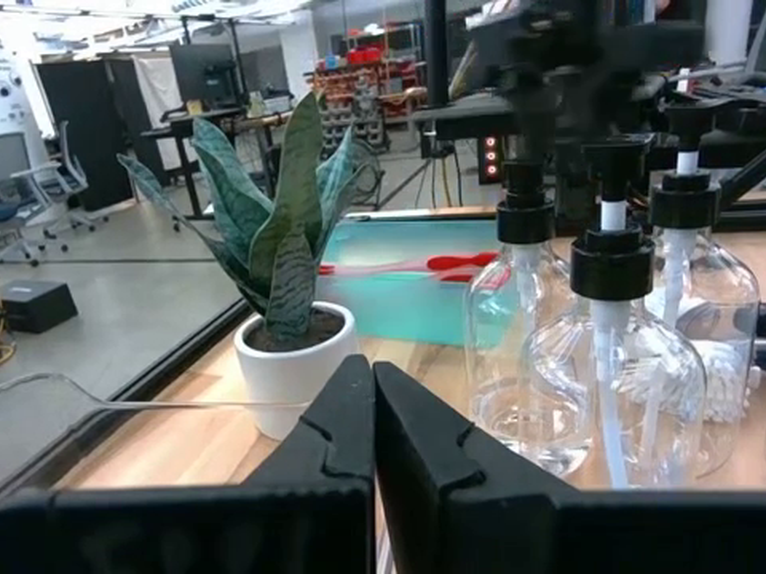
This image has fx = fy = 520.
- Of the two upright gridlines in a rule-of-thirds overlay, which one, left or right, is closer to the bottle at <519, 294>?
A: right
B: left
- A: right
- Hauling the potted plant at <296, 342> over to the bottle at <519, 294>, which side of the potted plant at <296, 342> is the trailing side, right or left?
A: right
B: left
- B: left
